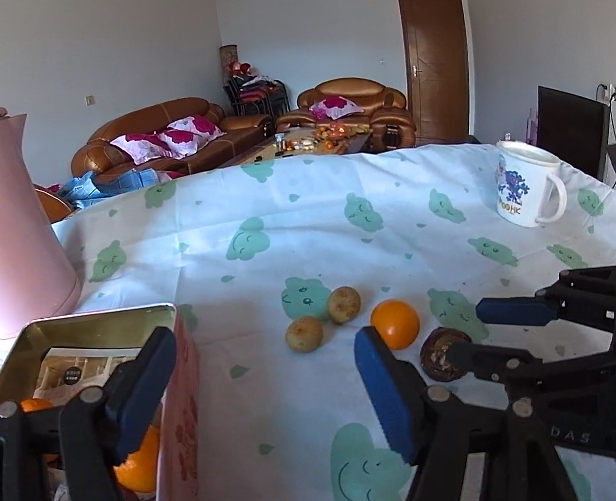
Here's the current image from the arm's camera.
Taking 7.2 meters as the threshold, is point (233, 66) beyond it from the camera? Nope.
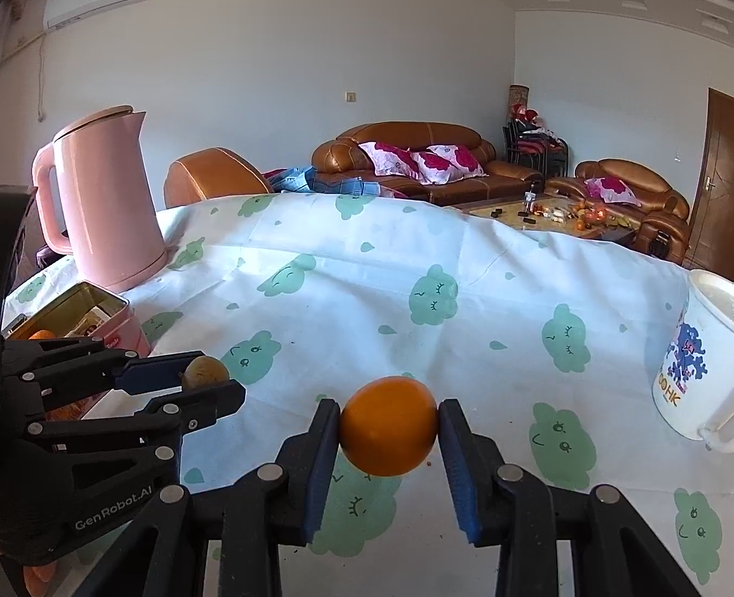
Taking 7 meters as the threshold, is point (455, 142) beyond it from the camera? Nope.
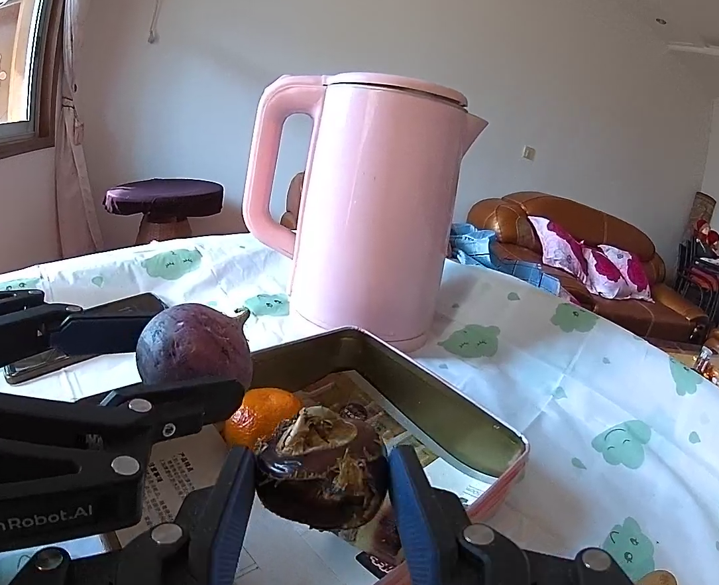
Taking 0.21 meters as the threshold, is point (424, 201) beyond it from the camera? Yep.
